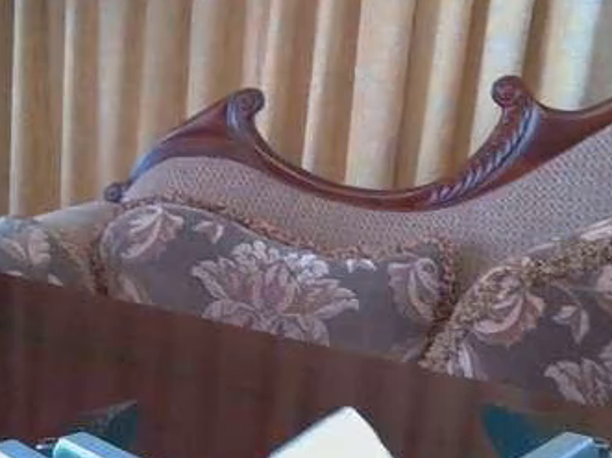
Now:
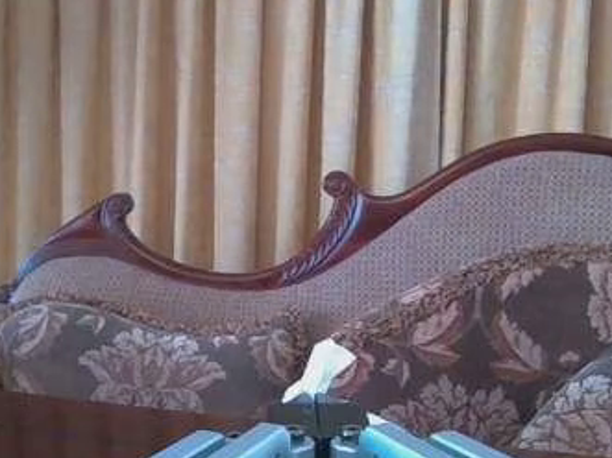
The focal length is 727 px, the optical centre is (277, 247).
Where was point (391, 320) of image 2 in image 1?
[570, 259]
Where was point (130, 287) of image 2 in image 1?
[254, 195]
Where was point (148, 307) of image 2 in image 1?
[273, 219]
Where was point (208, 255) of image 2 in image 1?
[339, 169]
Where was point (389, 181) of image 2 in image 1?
[561, 98]
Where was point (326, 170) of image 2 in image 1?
[490, 79]
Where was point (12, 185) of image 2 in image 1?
[133, 80]
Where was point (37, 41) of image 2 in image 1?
out of view
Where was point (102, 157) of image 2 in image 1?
[231, 55]
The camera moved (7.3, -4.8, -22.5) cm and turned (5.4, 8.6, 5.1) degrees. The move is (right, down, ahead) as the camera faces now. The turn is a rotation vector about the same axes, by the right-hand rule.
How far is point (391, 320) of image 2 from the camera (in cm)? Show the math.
In image 1: (570, 259)
Lens distortion: small
With the camera's turn undone = (570, 259) rotated by (-5.4, -8.6, -5.1) degrees = (453, 305)
Parallax in x = 453 − 391 = 62 px
Pixels from centre = 453 − 277 = 176 px
Depth = (focal length × move right − pixels from centre × move ahead) ÷ parallax = (727 × 7.3 − 176 × (-22.5)) ÷ 62 = (5307.1 − (-3960)) ÷ 62 = 9267.1 ÷ 62 = 149.5 cm
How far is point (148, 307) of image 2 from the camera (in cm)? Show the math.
In image 1: (273, 219)
Lens distortion: small
With the camera's turn undone = (273, 219) rotated by (-5.4, -8.6, -5.1) degrees = (164, 293)
Parallax in x = 164 − 148 = 16 px
Pixels from centre = 164 − 277 = -113 px
Depth = (focal length × move right − pixels from centre × move ahead) ÷ parallax = (727 × 7.3 − (-113) × (-22.5)) ÷ 16 = (5307.1 − 2542.5) ÷ 16 = 2764.6 ÷ 16 = 172.8 cm
